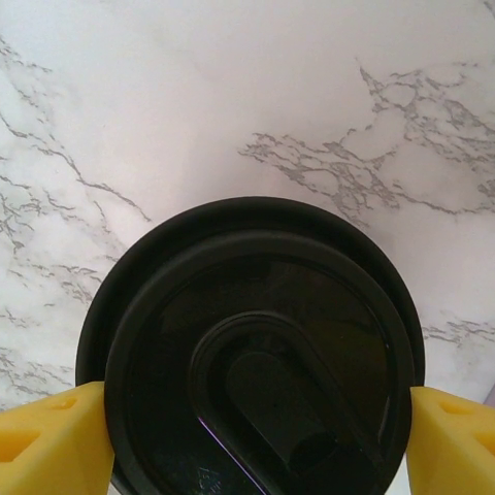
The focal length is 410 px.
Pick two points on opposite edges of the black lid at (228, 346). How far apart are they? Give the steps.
Physical size ≈ 8.2 cm
Endpoints: (79, 346), (423, 346)
Size in the image = 423 - 79 = 344 px
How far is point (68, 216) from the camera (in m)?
0.178
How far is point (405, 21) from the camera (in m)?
0.158
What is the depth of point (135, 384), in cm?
8.7
